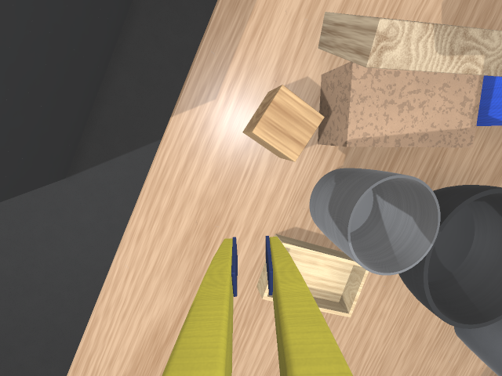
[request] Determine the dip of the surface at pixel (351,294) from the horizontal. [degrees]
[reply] 89
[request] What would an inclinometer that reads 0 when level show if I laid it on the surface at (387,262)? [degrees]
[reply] 89
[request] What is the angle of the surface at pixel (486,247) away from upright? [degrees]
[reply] 20
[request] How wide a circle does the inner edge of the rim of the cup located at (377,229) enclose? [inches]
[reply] 3.1
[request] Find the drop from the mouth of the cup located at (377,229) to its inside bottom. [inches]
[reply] 3.2
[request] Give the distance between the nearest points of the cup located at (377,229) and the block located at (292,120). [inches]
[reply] 1.8
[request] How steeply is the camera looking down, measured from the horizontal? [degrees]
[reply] 74
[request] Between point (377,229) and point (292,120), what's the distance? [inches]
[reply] 5.9
